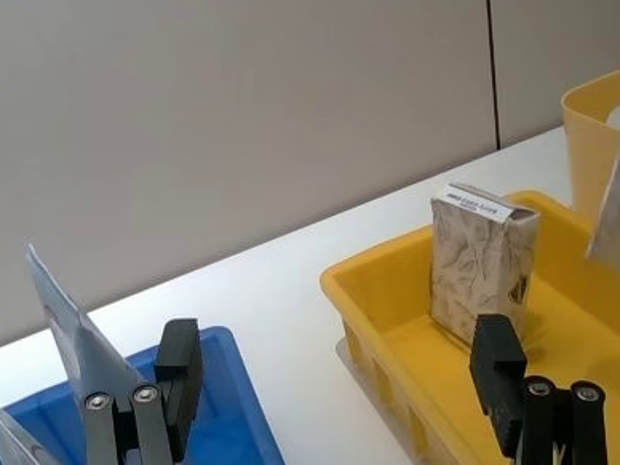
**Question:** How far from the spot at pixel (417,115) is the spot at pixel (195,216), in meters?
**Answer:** 0.250 meters

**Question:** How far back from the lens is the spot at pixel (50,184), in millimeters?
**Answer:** 505 millimeters

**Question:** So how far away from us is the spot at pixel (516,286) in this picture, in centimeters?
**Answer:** 37.6 centimeters

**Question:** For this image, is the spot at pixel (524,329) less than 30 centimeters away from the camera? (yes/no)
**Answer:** no

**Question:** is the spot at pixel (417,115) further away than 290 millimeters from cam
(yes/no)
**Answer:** yes

